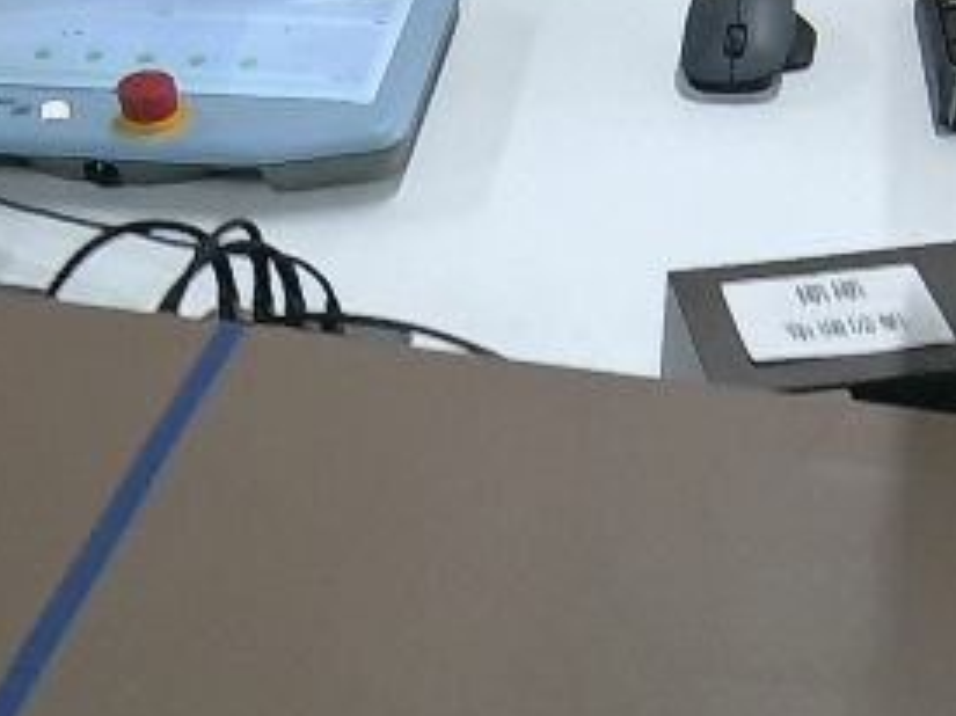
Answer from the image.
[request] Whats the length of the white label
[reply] Approx. 7.8 centimeters.
